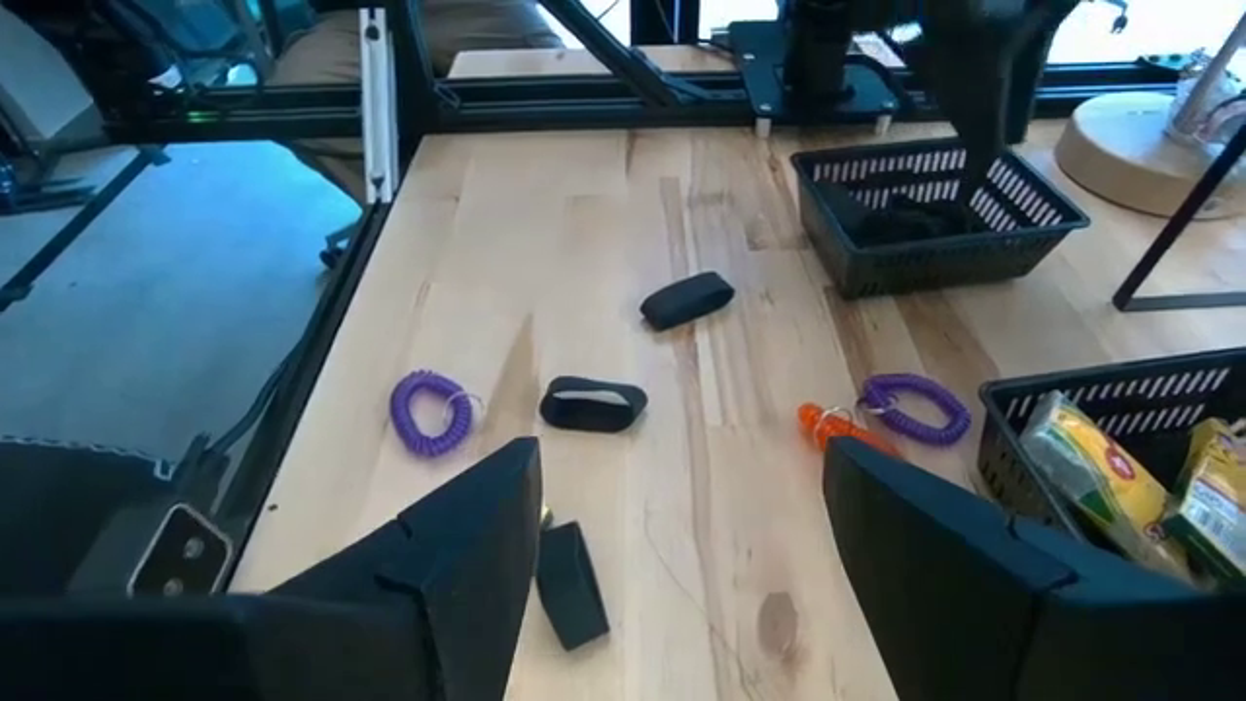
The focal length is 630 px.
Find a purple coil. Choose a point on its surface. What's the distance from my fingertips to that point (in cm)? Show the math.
Where the fingertips would meet: at (697, 457), depth ~ 10.9 cm
Purple coil: at (431, 446), depth ~ 33.1 cm
Ahead = object depth - fingertip depth = 33.1 - 10.9 = 22.2 cm
Right of the fingertips ~ -11.8 cm
Down from the fingertips ~ 3.3 cm
Distance = sqrt(ahead**2 + right**2 + down**2) = sqrt(22.2**2 + (-11.8)**2 + 3.3**2) = 25.4 cm
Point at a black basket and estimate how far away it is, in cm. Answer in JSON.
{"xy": [1023, 207], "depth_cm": 42.2}
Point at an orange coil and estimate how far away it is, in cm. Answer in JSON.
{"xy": [832, 419], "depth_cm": 33.6}
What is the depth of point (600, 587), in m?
0.29
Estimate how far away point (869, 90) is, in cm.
56.9
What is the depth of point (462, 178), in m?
0.53
